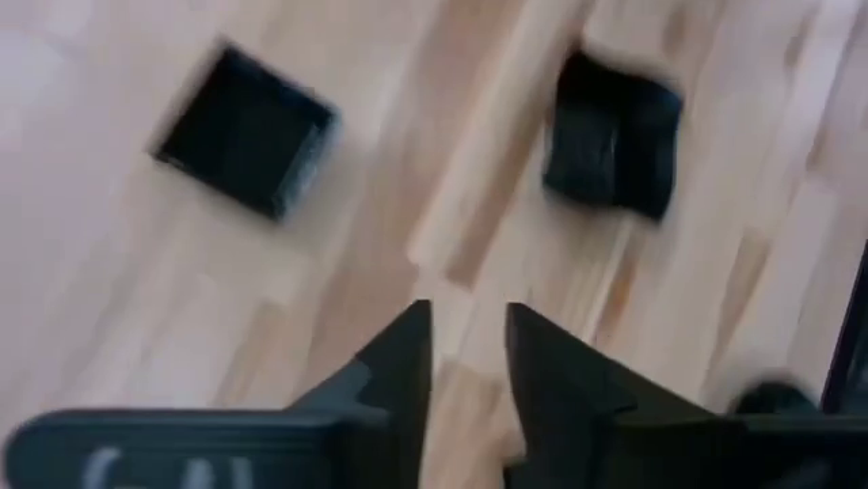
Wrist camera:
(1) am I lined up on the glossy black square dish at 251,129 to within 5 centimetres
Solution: No
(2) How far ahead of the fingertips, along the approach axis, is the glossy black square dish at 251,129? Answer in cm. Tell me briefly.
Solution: 11.3 centimetres more.
